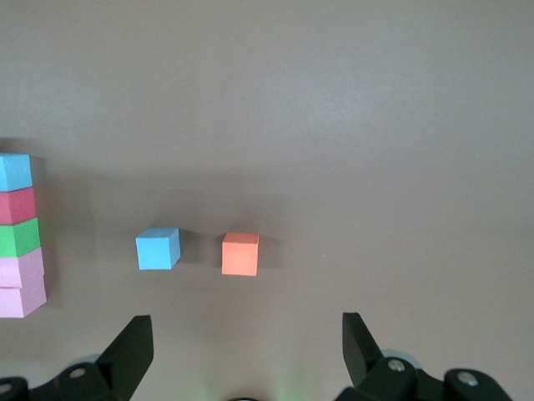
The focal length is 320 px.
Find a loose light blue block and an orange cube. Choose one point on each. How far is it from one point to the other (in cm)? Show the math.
Loose light blue block: pixel (158, 248), depth ~ 56.3 cm
Orange cube: pixel (240, 253), depth ~ 56.7 cm
Offset across the image ~ 14.4 cm
Depth offset = 56.7 - 56.3 = 0.4 cm
Distance = sqrt(offset across the image**2 + depth offset**2) = sqrt(14.4**2 + 0.4**2) = 14.4 cm
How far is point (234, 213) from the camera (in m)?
0.613
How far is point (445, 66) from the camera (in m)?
0.550
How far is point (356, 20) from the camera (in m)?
0.538
